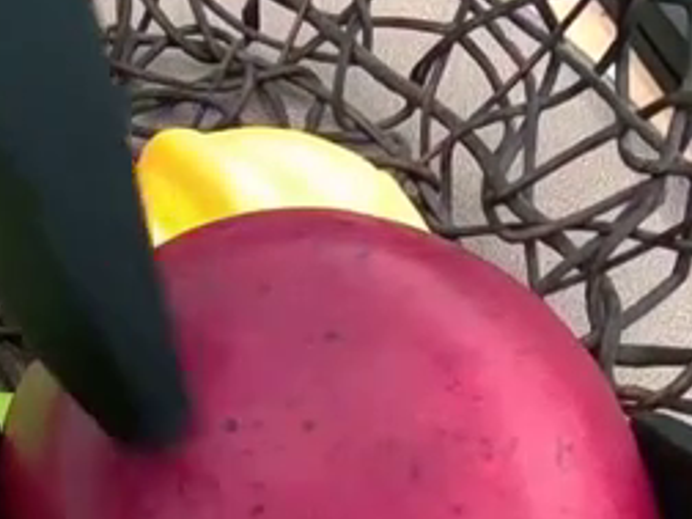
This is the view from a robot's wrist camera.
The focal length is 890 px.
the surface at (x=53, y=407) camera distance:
0.09 m
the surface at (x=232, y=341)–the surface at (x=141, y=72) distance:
0.21 m
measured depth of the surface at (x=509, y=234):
0.25 m
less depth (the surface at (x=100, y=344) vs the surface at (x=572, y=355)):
The surface at (x=100, y=344)
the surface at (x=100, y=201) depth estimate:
0.07 m
